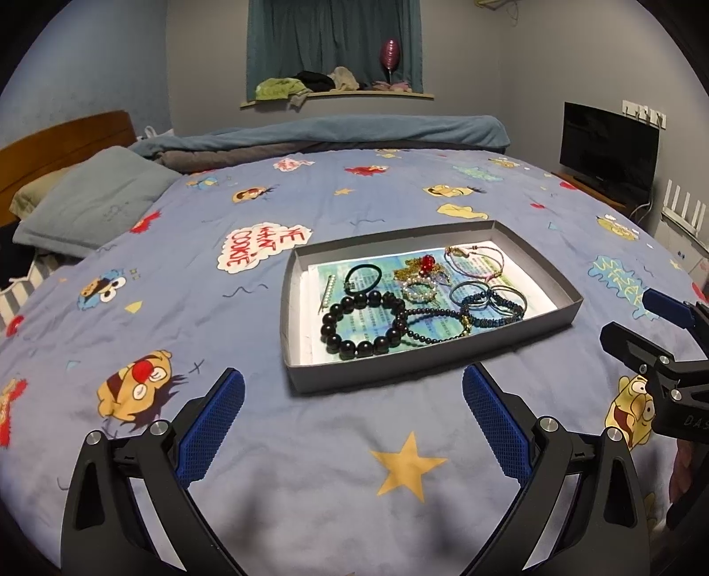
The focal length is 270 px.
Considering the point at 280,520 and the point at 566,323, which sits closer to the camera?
the point at 280,520

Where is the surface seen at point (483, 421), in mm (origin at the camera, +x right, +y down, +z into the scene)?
(49, 49, 86)

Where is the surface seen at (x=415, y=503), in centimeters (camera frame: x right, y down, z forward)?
(4.0, 13.7, 13.5)

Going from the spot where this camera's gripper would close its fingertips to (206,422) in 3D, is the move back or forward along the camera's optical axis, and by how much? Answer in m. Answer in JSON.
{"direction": "back", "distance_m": 0.057}

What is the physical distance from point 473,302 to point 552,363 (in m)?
0.110

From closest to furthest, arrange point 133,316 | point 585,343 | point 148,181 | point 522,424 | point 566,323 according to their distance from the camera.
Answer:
point 522,424 < point 585,343 < point 566,323 < point 133,316 < point 148,181

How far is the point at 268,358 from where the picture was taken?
0.239 metres

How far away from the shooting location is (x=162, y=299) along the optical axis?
0.309m

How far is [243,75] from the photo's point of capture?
1.546 metres

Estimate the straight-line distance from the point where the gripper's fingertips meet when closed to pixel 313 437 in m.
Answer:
0.085

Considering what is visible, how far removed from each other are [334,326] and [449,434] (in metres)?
0.145

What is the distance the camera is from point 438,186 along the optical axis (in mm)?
609

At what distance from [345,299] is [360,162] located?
0.720m

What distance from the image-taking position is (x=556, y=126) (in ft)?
4.042

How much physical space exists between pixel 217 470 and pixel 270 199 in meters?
0.575

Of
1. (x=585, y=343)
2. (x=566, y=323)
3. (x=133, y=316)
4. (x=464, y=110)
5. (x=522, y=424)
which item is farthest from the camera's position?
(x=464, y=110)

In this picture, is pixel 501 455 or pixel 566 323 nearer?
pixel 501 455

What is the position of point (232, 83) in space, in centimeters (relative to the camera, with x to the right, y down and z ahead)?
(-98.7, -169.7, 156.9)

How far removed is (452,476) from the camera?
146mm

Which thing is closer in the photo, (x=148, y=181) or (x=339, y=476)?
(x=339, y=476)

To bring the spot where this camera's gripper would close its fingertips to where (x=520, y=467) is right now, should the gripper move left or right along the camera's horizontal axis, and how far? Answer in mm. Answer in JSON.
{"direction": "right", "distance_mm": 48}

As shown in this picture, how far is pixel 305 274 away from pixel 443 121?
3.816 feet

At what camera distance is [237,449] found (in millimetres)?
161

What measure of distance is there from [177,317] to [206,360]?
0.308ft

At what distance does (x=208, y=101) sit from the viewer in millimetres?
1606

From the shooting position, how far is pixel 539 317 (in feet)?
0.667

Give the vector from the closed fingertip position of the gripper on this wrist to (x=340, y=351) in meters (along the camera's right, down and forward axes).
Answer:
(-0.012, 0.017, 0.103)
